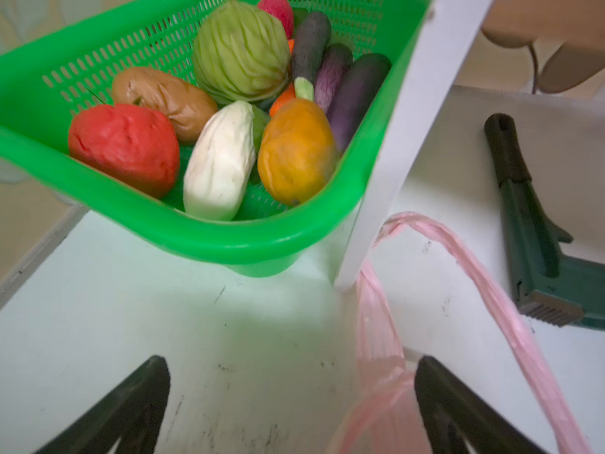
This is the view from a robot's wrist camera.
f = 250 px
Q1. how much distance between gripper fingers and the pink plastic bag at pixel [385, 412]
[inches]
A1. 3in

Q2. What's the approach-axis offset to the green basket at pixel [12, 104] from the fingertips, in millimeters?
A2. 132mm

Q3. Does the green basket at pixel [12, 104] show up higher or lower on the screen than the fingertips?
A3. higher

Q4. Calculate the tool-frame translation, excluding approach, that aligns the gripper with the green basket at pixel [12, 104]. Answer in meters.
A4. 0.19m to the left / 0.08m up

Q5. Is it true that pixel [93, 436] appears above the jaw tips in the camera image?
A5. no

